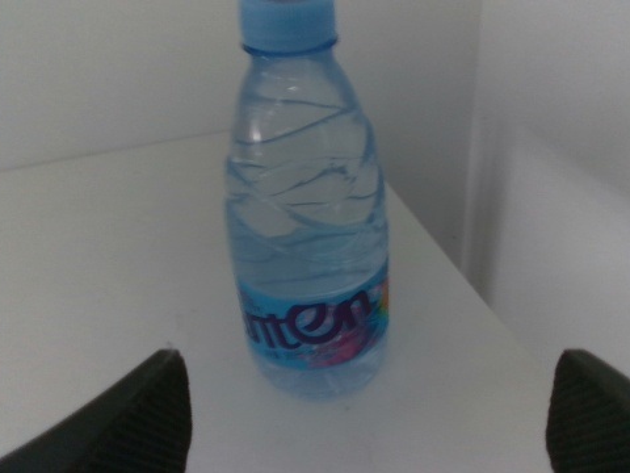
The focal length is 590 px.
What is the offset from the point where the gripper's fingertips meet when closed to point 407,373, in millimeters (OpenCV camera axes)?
(31, 31, 149)

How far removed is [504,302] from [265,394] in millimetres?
367

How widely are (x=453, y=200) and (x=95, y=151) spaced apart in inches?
13.57

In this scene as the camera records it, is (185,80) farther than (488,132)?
No

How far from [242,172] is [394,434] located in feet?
0.402

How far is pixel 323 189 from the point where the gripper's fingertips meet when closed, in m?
0.096

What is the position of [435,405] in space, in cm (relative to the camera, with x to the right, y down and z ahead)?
(5.1, 7.2, 25.2)

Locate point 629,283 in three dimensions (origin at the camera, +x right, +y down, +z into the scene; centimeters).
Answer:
(20.8, 3.1, 38.8)

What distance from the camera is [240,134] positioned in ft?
0.678

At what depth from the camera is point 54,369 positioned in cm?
28.5

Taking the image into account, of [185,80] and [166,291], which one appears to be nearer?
[166,291]

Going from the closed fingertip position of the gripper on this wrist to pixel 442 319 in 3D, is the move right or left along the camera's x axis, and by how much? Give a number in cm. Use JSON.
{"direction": "right", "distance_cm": 5.3}

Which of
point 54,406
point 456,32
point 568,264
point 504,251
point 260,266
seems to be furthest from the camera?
point 504,251

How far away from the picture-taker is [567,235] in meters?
0.447

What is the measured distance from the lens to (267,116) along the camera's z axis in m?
0.196

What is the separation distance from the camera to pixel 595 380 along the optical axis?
98mm

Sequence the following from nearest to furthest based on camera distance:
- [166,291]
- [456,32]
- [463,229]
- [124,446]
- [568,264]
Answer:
[124,446] < [166,291] < [568,264] < [456,32] < [463,229]

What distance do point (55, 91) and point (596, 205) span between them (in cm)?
40.3

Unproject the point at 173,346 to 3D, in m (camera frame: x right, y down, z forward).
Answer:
(-0.068, 0.053, 0.292)

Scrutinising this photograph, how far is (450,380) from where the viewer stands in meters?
0.263

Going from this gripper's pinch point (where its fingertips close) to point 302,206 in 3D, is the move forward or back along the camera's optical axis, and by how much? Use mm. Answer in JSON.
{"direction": "forward", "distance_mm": 86}

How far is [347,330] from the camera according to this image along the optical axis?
0.232 metres

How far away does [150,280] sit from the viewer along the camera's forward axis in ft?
1.108

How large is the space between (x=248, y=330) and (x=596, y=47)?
0.292 meters

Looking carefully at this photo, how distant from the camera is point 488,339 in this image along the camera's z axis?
0.925 feet

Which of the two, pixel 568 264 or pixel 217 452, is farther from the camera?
pixel 568 264

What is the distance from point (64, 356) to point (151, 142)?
24.3cm
